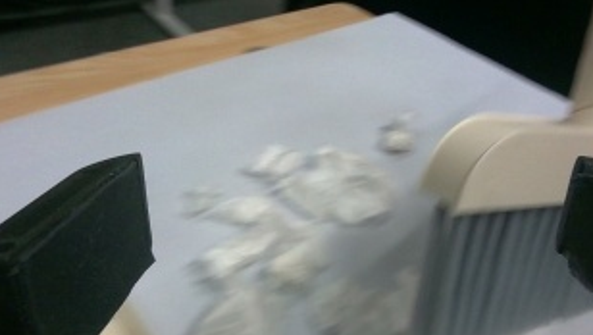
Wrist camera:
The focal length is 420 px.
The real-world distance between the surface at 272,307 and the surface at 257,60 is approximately 29.7 cm.
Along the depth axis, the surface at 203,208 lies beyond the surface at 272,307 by 4.7 cm.
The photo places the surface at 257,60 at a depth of 46.8 cm.
